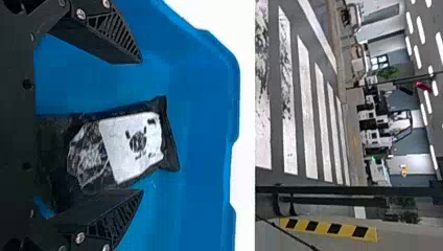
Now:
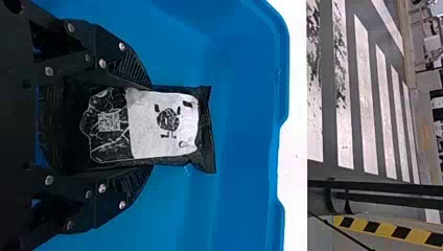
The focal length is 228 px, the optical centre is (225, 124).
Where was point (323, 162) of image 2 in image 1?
[271, 169]
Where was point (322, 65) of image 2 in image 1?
[270, 80]
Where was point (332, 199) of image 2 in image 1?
[279, 203]
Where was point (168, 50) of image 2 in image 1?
[139, 79]
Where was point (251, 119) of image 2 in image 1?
[208, 138]
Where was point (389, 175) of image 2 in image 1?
[326, 178]
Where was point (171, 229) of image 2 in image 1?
[140, 235]
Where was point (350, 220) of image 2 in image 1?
[294, 221]
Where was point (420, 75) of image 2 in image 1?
[349, 92]
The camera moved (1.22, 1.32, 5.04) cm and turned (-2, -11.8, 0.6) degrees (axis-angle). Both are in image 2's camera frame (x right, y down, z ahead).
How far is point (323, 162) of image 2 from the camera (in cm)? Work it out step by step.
Match in image 1: (271, 169)
Lens distortion: small
Without the rotation = (271, 169) rotated by (2, 11.8, -0.6) degrees = (323, 163)
Disparity in y = 163 - 162 = 1 px, too small to triangulate
Depth by eye ≈ 207.8 cm
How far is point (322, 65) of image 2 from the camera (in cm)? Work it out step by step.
Match in image 1: (270, 80)
Lens distortion: small
Without the rotation = (270, 80) rotated by (2, 11.8, -0.6) degrees = (322, 68)
Disparity in y = 68 - 65 = 3 px, too small to triangulate
Depth by eye ≈ 232.7 cm
